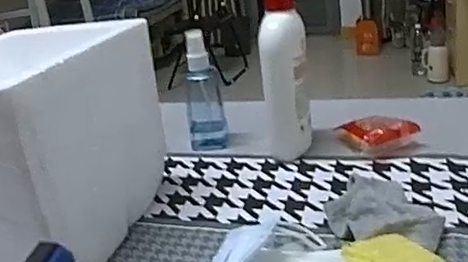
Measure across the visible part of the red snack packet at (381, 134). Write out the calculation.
True size ≈ 8.5 cm
Edge pixels: (338, 134), (419, 134)
Size in pixels = 419 − 338 = 81 px
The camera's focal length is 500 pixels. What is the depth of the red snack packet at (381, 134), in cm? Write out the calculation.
Distance from the camera = focal length × true size ÷ size in pixels = 500 × 8.5 ÷ 81 = 52.5 cm
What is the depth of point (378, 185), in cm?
41.5
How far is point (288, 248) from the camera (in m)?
0.347
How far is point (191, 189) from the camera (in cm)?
46.5
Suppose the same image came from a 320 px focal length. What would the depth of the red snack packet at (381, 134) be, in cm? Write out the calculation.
Distance from the camera = focal length × true size ÷ size in pixels = 320 × 8.5 ÷ 81 = 33.6 cm
